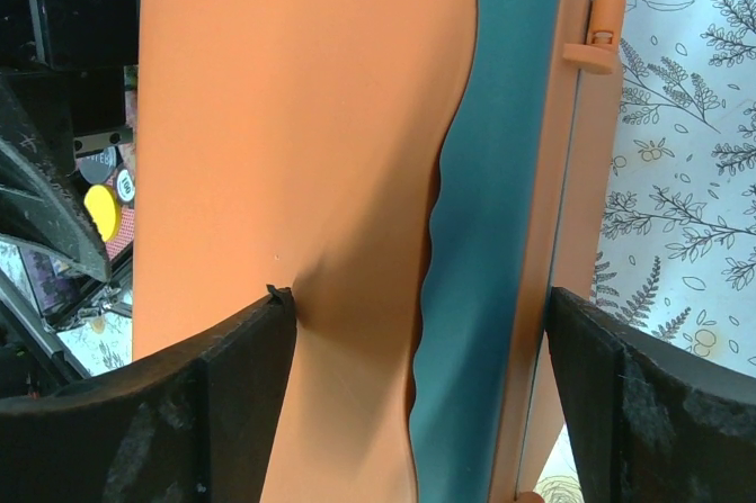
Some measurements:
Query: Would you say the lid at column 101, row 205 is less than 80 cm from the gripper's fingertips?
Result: Yes.
